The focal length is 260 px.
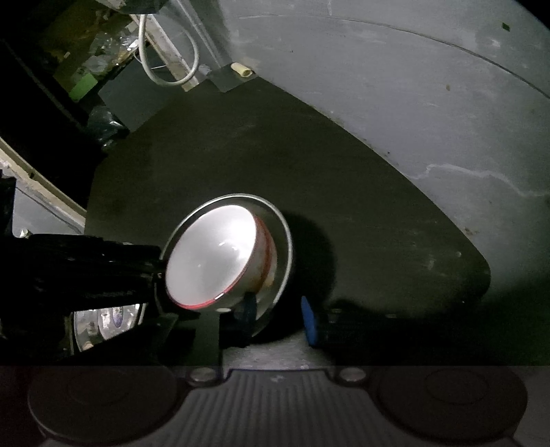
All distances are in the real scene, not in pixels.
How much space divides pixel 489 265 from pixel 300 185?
197 millimetres

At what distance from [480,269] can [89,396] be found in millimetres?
237

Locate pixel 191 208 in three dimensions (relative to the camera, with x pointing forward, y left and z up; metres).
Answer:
(0.310, 0.109, 0.040)

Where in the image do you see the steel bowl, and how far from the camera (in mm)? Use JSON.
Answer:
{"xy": [283, 247], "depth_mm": 165}

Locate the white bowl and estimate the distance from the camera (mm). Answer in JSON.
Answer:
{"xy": [213, 258], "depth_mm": 182}

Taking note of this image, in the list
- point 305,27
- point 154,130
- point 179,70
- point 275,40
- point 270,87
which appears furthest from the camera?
point 179,70

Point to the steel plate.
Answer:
(103, 319)

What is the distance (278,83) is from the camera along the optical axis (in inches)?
14.94

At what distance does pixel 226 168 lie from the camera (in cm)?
32.2

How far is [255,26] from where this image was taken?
274 mm

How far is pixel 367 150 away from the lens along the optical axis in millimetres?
252

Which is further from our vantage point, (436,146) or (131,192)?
(131,192)

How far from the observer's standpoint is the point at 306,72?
266 mm

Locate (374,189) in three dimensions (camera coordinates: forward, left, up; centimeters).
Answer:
(22.6, -9.1, 4.8)

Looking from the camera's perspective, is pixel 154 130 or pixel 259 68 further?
pixel 154 130

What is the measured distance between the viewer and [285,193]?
0.864 feet

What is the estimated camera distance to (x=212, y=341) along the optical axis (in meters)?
0.073

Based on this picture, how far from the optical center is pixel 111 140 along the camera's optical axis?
1406 mm

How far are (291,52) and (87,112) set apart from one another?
78.54 inches

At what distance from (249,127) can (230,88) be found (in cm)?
18.4
